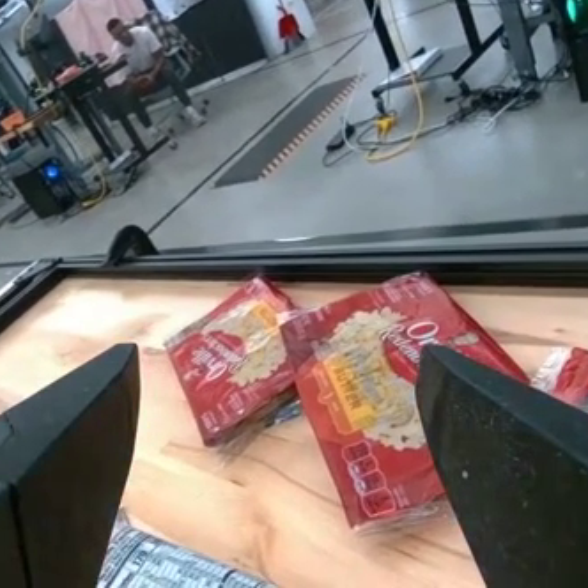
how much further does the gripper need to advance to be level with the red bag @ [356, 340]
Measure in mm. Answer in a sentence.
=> The approach-axis offset between the TCP and the red bag @ [356, 340] is 214 mm.
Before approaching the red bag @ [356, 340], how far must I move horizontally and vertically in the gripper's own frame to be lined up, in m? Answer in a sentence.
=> The in-plane displacement from the gripper axis to the red bag @ [356, 340] amounts to 0.066 m to the right and 0.107 m down.
